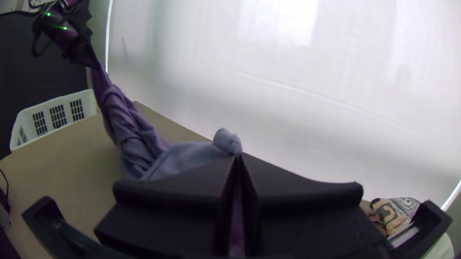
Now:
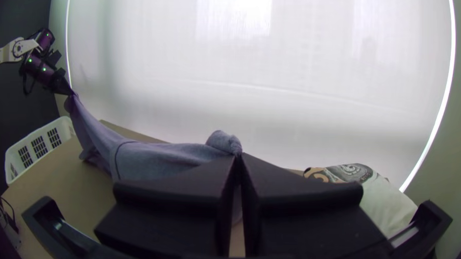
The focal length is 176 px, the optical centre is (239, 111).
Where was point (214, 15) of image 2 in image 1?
[305, 9]
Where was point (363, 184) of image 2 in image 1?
hidden
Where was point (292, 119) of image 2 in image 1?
[364, 142]
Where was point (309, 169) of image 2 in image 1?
[379, 199]
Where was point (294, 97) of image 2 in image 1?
[372, 119]
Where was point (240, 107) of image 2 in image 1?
[315, 119]
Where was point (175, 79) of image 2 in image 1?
[243, 72]
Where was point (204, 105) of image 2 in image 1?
[273, 109]
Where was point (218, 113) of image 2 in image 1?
[287, 121]
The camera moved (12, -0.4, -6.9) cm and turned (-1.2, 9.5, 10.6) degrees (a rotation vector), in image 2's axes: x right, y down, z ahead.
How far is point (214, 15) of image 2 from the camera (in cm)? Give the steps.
In image 1: (305, 9)
Lens distortion: too large to triangulate
Depth by eye: about 43.1 cm
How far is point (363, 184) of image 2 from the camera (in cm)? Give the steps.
In image 1: hidden, so can't triangulate
Depth by eye: about 29.3 cm
